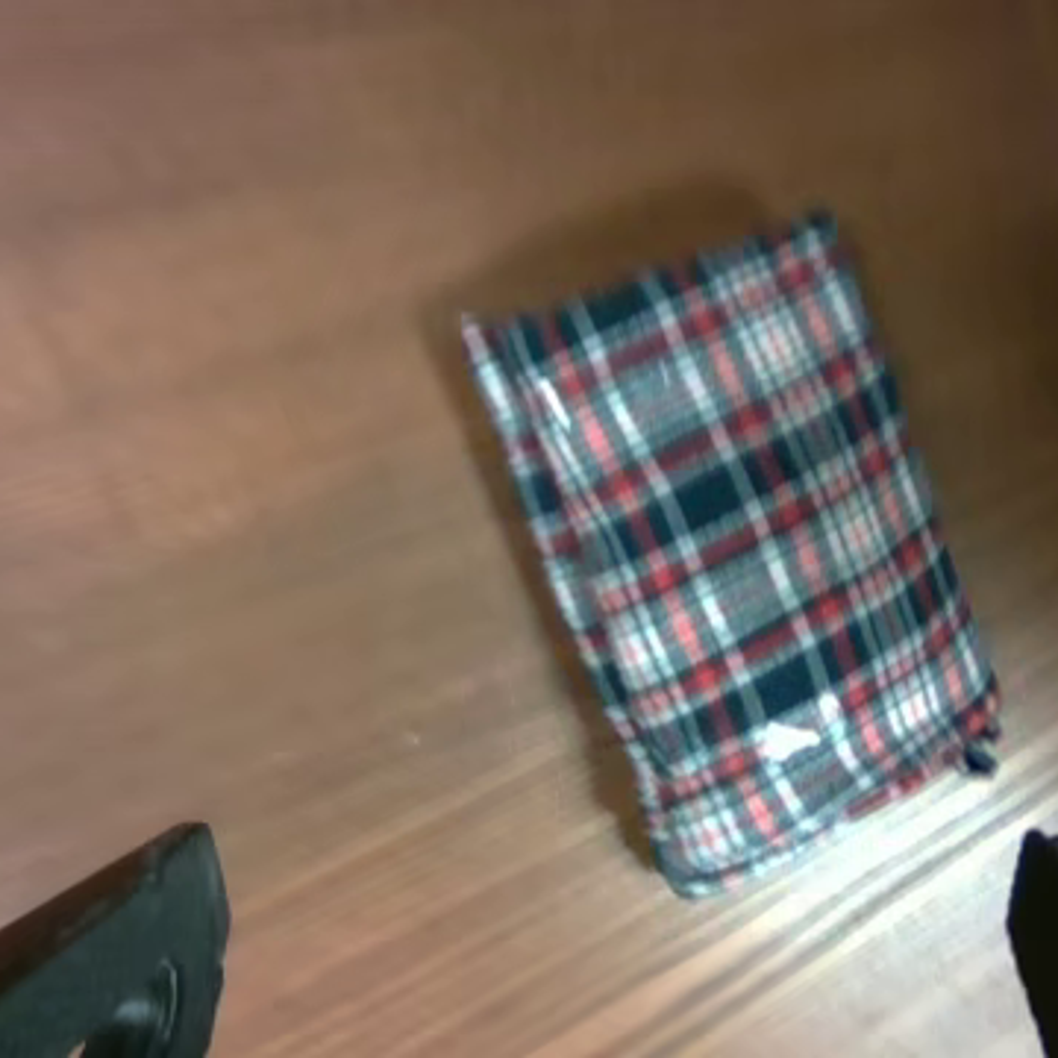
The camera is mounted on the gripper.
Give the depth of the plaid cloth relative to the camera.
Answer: 33 cm
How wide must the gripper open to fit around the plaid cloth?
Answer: 15 cm
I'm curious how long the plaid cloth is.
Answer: 22 cm
